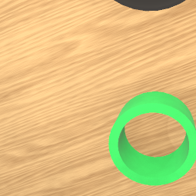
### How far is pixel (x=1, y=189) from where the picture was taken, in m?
Close to 0.405 m.

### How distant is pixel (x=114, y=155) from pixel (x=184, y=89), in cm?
roughly 11.0 cm

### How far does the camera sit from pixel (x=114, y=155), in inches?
The depth is 11.8 in.

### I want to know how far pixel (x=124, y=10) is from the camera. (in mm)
It's roughly 302 mm from the lens.

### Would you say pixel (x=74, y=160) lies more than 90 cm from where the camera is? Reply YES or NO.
NO.

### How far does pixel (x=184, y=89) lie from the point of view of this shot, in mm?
Looks like 308 mm.

